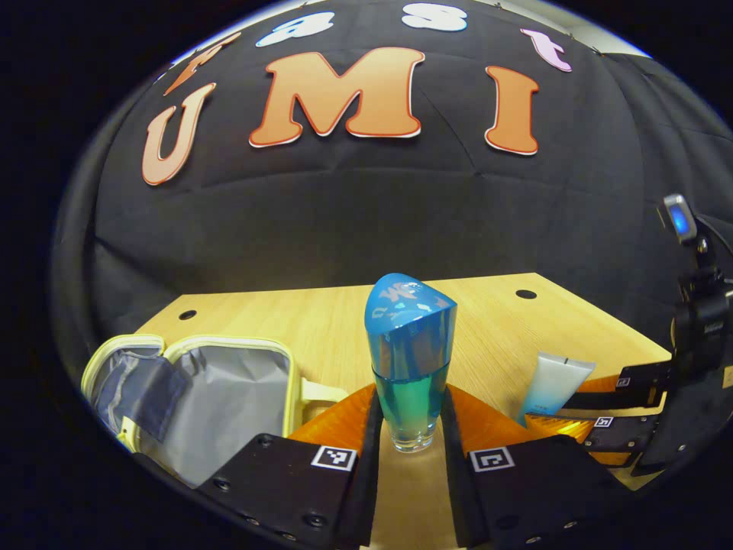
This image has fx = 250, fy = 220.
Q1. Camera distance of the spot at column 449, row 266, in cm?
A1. 63.5 cm.

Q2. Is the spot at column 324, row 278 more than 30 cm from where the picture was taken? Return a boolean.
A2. True

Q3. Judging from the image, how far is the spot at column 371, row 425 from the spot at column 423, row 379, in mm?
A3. 35 mm.

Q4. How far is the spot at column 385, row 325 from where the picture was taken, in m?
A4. 0.087 m.

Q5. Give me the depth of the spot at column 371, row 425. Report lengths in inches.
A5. 3.6 in.

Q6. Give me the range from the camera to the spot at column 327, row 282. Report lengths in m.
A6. 0.650 m.

